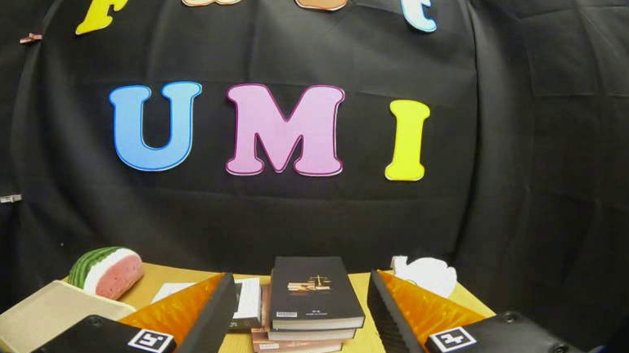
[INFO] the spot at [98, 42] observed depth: 66.4 cm.
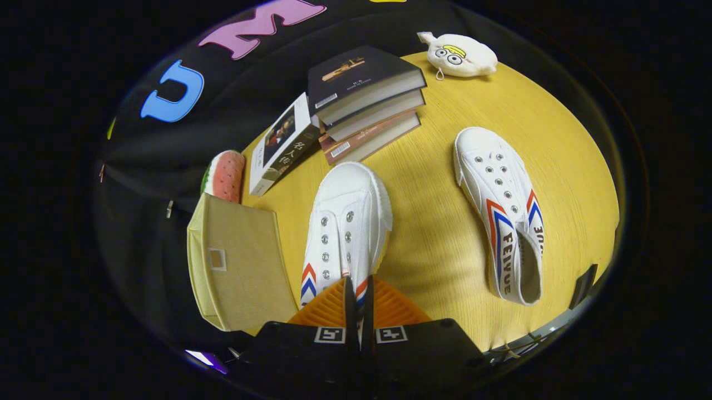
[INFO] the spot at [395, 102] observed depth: 22.4 cm.
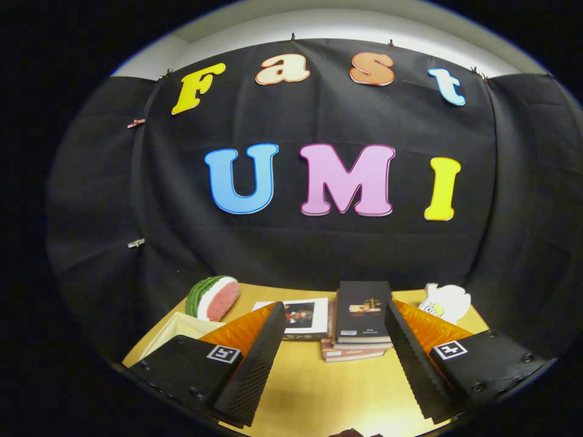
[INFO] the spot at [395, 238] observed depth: 78.4 cm.
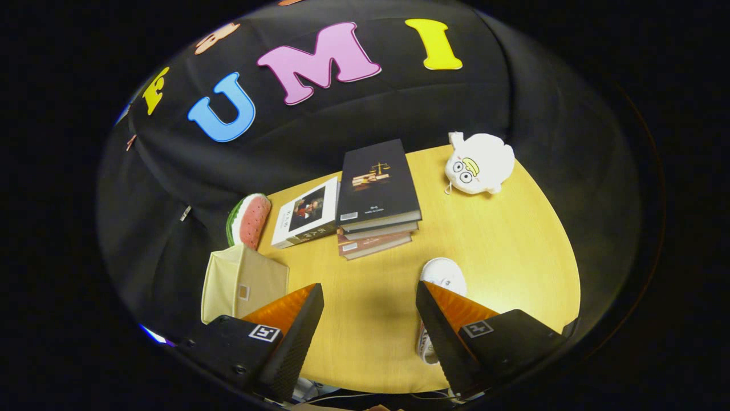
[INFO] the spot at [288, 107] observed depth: 55.5 cm.
